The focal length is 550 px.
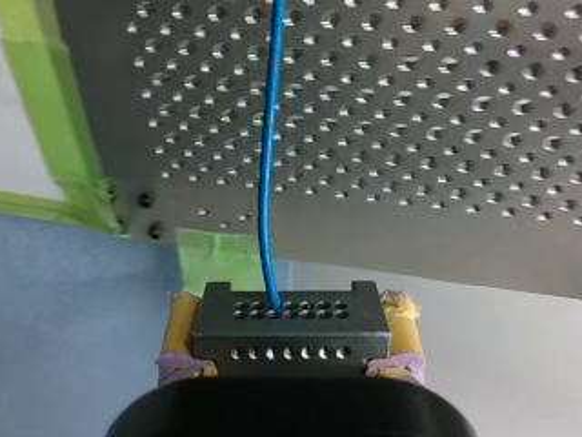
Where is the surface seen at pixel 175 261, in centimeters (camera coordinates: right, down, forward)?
(-9.6, 3.5, 45.2)

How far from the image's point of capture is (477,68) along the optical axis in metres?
0.276

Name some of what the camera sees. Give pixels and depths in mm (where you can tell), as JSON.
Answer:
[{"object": "blue cable", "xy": [266, 182]}, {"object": "black connector", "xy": [284, 332], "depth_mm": 108}]

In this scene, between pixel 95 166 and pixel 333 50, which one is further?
pixel 95 166

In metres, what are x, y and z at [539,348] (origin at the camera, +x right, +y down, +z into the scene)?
(0.188, 0.098, 0.415)

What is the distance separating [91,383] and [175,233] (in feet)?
0.817

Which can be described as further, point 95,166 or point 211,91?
point 95,166

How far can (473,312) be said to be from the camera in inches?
15.97

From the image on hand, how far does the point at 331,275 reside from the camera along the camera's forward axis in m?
0.411

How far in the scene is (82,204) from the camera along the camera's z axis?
1.342ft

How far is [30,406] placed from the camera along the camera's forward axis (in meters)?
0.594

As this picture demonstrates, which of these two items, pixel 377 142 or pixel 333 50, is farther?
pixel 377 142

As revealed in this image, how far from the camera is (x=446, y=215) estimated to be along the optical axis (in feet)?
1.116

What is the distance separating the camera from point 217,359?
4.28 inches

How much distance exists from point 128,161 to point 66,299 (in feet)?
0.654

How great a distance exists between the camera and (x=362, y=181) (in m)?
0.343

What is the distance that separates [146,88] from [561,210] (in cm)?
25.2

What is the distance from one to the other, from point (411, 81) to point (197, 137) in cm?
13.4
